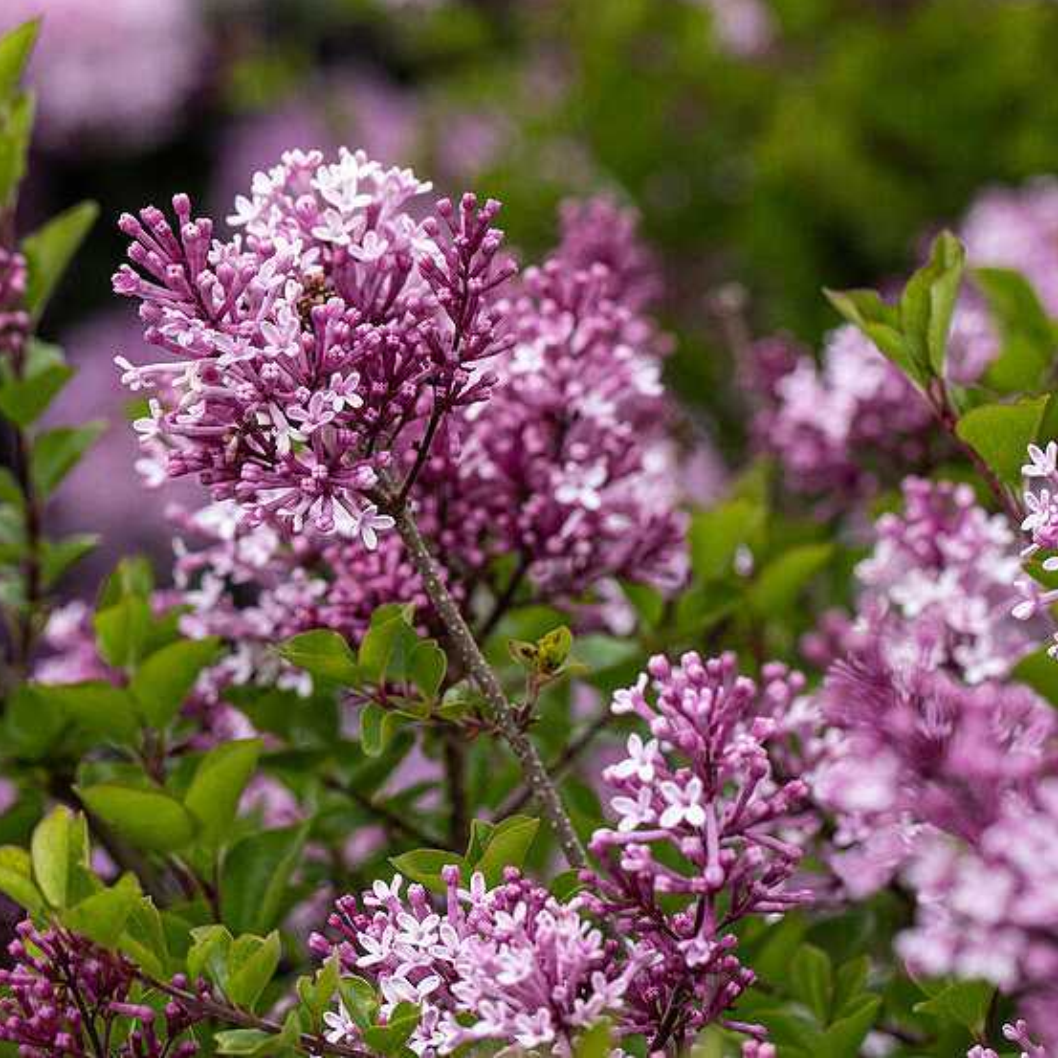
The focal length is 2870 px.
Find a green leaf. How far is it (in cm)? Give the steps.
Position in the image: (930, 305)
Endpoints: (921, 372), (947, 234)
Size in the image = √((947 − 921)² + (372 − 234)²) = 140 px
Real size ≈ 2.8 cm
Distance from the camera = focal length × real size ÷ size in the image = 2870 × 2.8 ÷ 140 = 57.4 cm
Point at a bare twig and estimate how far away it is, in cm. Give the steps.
Position in the image: (484, 676)
Endpoints: (379, 477), (586, 869)
Size in the image = √((586 − 379)² + (869 − 477)²) = 443 px
Real size ≈ 7.7 cm
Distance from the camera = focal length × real size ÷ size in the image = 2870 × 7.7 ÷ 443 = 49.9 cm
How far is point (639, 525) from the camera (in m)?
0.584
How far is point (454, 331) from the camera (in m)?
0.500
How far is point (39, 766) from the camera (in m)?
0.585
